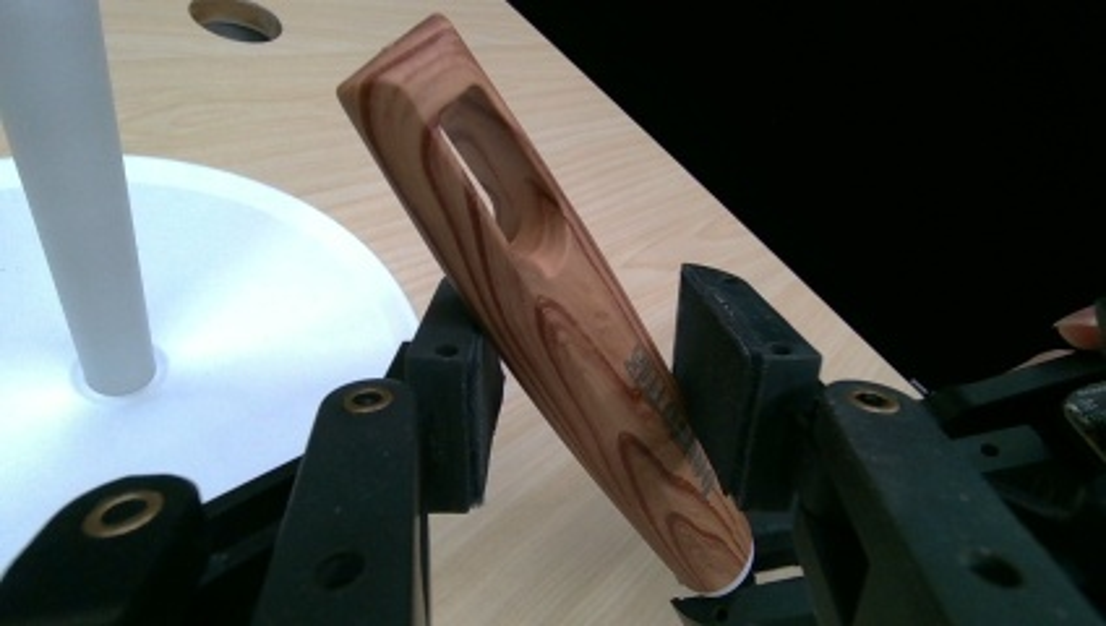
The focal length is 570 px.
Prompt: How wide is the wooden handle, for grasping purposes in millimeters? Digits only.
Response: 22

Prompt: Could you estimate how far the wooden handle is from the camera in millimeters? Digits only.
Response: 87

